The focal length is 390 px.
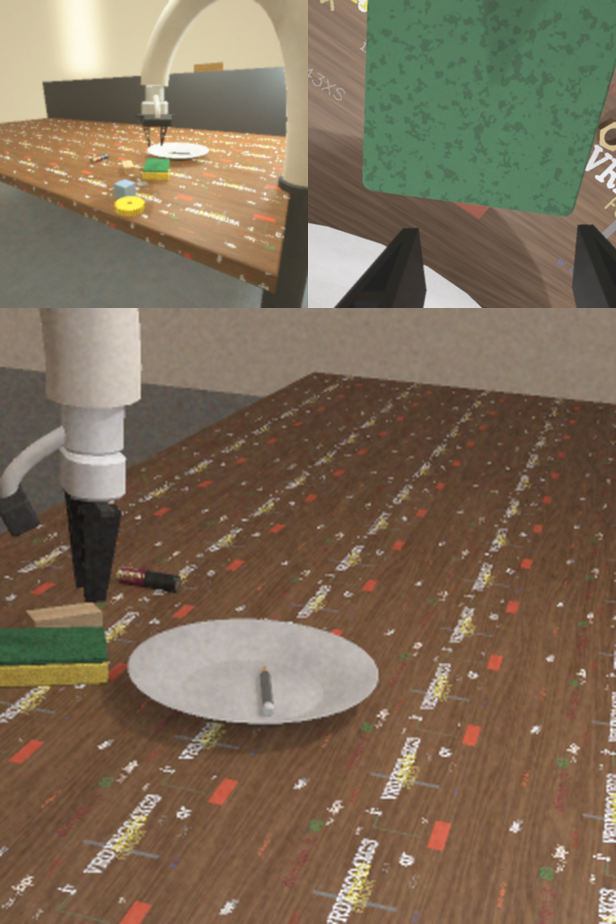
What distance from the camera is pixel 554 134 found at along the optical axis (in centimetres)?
11.2

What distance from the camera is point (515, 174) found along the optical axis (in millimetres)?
118

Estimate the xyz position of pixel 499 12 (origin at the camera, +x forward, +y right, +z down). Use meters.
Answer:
(0.100, 0.010, -0.036)

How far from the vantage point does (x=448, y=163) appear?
118mm

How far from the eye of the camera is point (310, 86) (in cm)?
13.9

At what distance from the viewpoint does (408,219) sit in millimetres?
158

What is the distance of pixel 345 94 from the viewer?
13.9cm

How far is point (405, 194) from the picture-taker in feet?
0.406

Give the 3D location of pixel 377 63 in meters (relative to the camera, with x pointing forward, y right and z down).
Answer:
(0.108, -0.022, -0.024)

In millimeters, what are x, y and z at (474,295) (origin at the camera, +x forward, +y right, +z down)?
(172, 6, 62)

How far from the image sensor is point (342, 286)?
0.169 meters

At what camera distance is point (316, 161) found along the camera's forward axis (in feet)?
0.493

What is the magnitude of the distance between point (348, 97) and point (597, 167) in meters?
0.093
